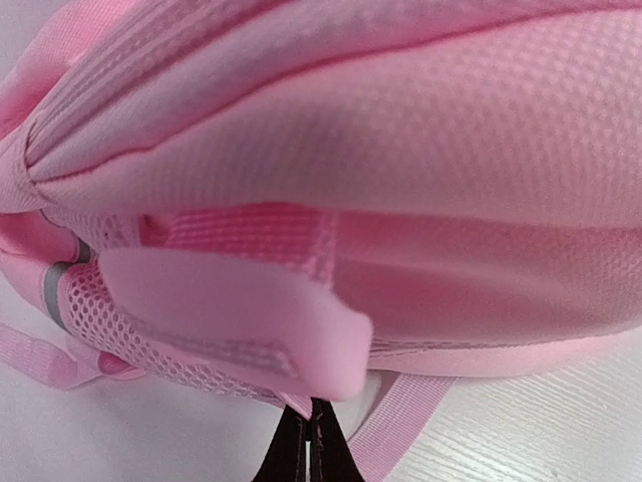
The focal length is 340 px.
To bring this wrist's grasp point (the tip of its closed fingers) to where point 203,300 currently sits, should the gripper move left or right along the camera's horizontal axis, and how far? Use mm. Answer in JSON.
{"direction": "left", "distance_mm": 25}

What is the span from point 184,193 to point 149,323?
0.034 metres

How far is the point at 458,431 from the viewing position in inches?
5.61

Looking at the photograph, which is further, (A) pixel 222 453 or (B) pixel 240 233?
(A) pixel 222 453

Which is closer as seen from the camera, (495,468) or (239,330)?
(239,330)

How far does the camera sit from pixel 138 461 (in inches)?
5.32

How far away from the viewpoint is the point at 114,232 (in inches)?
3.24

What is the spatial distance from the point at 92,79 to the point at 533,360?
0.222 meters

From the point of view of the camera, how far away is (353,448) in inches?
5.48

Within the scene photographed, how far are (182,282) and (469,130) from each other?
0.219ft

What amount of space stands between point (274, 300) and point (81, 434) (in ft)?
0.571

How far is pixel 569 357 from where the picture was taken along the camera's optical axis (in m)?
0.153

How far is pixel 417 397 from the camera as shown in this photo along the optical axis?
153mm

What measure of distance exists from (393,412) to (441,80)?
15.1 centimetres

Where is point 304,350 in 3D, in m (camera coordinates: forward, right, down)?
(0.067, -0.002, 0.024)

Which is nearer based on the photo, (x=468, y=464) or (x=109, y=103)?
(x=109, y=103)

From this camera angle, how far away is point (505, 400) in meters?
0.149

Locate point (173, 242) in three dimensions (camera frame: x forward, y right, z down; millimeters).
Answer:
(76, -33, 2)

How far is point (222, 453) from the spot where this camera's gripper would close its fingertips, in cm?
8.6

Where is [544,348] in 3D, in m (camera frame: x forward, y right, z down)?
(0.152, 0.128, 0.063)

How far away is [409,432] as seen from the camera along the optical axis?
5.63 inches

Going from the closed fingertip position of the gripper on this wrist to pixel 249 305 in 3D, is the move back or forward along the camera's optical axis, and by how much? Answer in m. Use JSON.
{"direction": "back", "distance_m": 0.023}

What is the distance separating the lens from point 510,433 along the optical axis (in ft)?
0.452

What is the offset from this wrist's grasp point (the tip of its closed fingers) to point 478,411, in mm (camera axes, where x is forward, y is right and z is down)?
(54, 86, 40)
